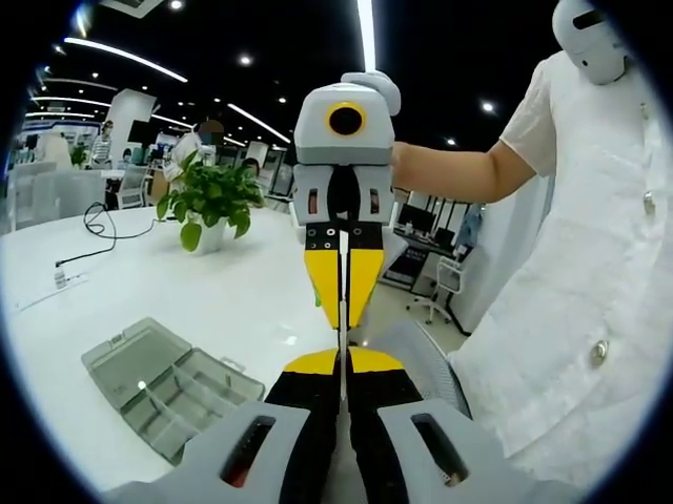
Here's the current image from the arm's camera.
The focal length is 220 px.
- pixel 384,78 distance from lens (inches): 5.6
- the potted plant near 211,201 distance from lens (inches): 22.0
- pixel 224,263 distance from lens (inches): 24.2
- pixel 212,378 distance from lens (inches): 9.3
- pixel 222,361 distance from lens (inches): 9.3
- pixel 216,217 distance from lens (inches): 23.3
